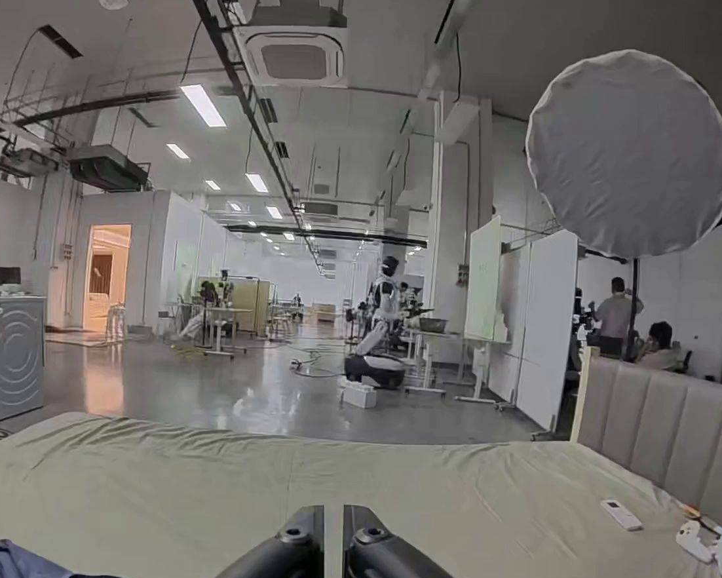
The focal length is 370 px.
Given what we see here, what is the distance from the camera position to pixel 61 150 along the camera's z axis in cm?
552.6

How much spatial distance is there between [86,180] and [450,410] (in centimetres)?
756.6

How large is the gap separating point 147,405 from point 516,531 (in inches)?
118.54

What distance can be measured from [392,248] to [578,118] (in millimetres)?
7086

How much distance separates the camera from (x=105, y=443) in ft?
2.720

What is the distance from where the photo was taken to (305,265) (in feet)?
26.448

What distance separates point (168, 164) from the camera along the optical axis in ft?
25.161

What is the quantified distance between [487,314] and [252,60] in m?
3.700

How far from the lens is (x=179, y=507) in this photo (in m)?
0.608

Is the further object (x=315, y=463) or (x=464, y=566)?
(x=315, y=463)

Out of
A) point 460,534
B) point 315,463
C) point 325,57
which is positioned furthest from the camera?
point 325,57

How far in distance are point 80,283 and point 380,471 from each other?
8.213 metres

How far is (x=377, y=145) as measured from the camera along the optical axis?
28.353 feet

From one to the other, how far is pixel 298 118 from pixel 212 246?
11.294 feet

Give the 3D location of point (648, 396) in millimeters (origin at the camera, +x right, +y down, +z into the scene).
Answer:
(931, 299, 940)

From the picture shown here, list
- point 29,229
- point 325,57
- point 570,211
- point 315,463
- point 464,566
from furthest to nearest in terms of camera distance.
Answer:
point 29,229 → point 325,57 → point 570,211 → point 315,463 → point 464,566

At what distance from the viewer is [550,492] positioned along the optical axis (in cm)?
83.3

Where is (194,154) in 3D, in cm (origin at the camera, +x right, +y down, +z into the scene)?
(-373.4, -323.2, 779.4)

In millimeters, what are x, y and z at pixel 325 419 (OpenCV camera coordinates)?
(-289, 1073, 2929)

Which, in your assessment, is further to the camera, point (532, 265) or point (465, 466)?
point (532, 265)

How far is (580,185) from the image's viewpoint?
1309 millimetres

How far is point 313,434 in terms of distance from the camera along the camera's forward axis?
99.41 inches

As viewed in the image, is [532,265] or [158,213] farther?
[158,213]
